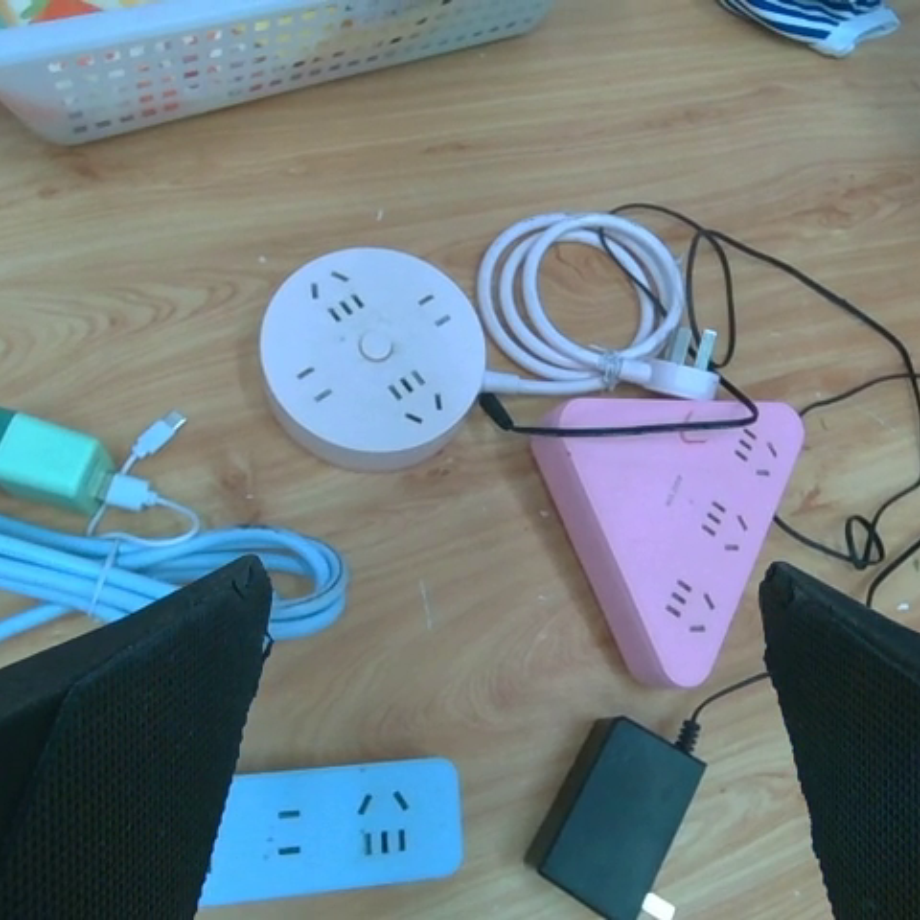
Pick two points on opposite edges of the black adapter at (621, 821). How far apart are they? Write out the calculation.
True span ≈ 4.8 cm
Edges: (559, 790), (669, 845)
Span in the image = √((669 - 559)² + (845 - 790)²) = 123 px
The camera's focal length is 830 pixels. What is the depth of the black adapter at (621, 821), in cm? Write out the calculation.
Distance from the camera = focal length · true span / span in the image = 830 · 4.8 / 123 = 32.4 cm
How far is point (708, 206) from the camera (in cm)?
47.3
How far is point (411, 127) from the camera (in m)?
0.443
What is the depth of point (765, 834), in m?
0.373
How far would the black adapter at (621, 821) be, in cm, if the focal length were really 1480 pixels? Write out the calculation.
Distance from the camera = focal length · true span / span in the image = 1480 · 4.8 / 123 = 57.8 cm
